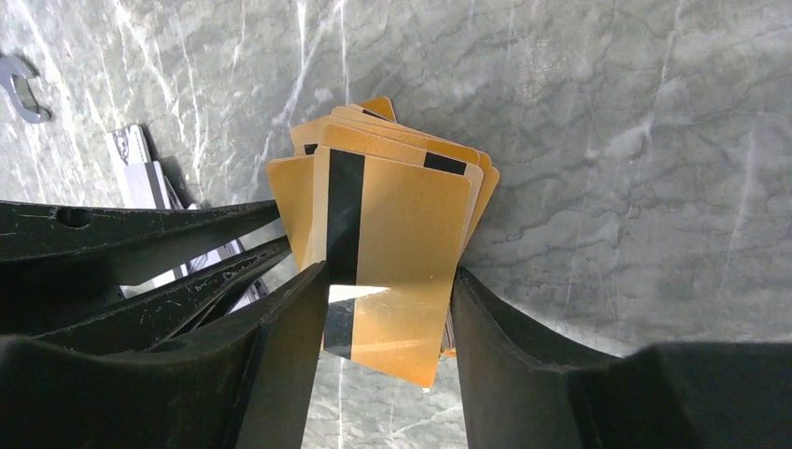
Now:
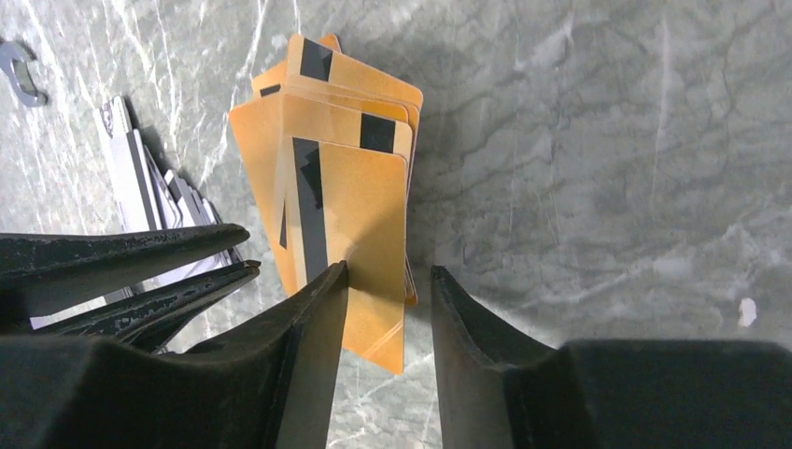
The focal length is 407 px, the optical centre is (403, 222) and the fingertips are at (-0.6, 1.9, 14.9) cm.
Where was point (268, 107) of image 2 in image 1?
[312, 162]
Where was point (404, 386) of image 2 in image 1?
[442, 427]
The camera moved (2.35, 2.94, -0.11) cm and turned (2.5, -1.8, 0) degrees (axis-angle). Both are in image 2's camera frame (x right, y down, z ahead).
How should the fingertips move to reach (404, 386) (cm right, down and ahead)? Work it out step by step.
Match in image 1: (442, 427)
Lens distortion: small
Corrected for the turn = (442, 427) rotated by (-2.5, 1.8, 0) degrees = (456, 451)
Disparity in y = 451 − 386 = 65 px
Pixels from centre = 451 − 222 = 229 px
Depth = (focal length × move down − pixels from centre × move ahead) / disparity = (407 × 2.94 − 229 × (-0.11)) / 65 = (1196.58 − (-25.19)) / 65 = 1221.77 / 65 = 18.8 cm
Right of the camera = (x − centre x) × depth / focal length = (404 − 403) × 18.8 / 407 = 0.0 cm
Down from the camera = (y − centre y) × depth / focal length = (386 − 222) × 18.8 / 407 = 7.6 cm
Offset = (right, down, depth) − fingertips = (0.0, 7.6, 18.8) − (-0.6, 1.9, 14.9) = (0.6, 5.7, 3.9) cm
If I closed now, would that point be between the fingertips? no
